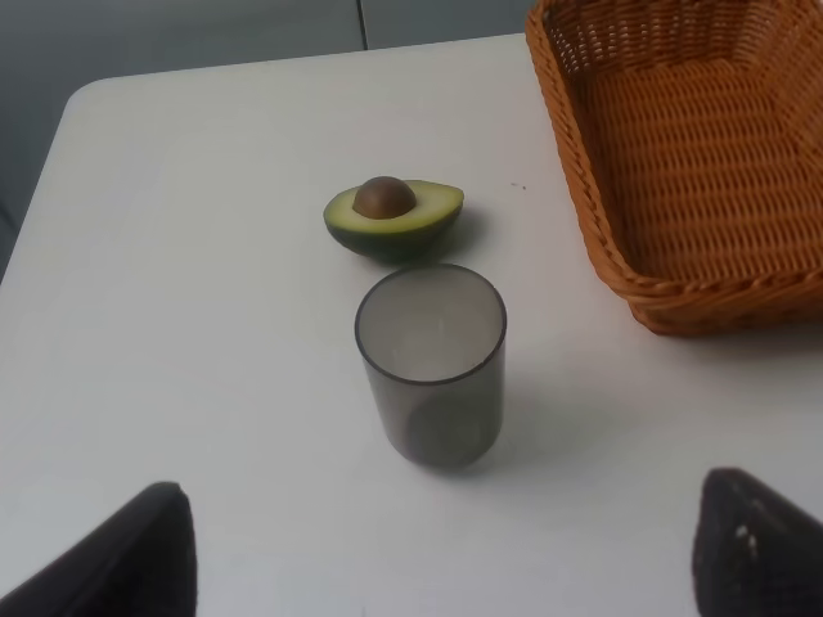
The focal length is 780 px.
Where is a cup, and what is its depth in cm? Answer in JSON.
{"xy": [431, 359], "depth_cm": 29.1}
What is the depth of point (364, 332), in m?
0.29
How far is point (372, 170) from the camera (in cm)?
49.3
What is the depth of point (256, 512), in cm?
34.3
